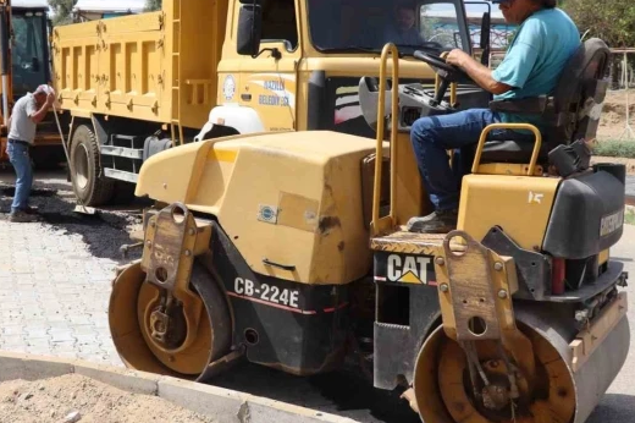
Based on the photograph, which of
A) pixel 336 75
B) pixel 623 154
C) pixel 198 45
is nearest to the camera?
pixel 336 75

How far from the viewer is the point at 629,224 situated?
11352mm

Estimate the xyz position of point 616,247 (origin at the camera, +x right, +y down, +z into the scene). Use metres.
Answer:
(3.24, 0.39, 9.86)

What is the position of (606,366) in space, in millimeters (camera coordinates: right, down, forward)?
(1395, 746, 4396)

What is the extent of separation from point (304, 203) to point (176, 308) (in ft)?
3.51

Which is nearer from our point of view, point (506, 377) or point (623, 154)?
point (506, 377)

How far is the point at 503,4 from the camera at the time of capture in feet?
14.2

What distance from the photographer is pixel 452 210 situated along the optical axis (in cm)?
439

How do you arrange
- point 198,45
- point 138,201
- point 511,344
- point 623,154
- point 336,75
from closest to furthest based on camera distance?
1. point 511,344
2. point 336,75
3. point 198,45
4. point 138,201
5. point 623,154

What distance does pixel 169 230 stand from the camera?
4765 millimetres

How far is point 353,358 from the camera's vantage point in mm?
4794

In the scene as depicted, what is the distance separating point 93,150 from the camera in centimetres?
1123

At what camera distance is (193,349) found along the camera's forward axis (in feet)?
16.4

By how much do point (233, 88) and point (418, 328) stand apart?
13.6 ft

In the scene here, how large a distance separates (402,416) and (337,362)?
0.49m

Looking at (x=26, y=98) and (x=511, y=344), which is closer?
(x=511, y=344)

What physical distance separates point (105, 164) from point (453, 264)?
794cm

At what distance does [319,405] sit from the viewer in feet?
16.5

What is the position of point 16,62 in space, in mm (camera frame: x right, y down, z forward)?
(-5144, -2535, 14862)

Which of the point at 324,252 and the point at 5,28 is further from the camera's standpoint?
the point at 5,28

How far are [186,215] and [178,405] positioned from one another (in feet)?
3.24

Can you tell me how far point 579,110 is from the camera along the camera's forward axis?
421cm

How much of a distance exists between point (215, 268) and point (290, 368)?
69 cm
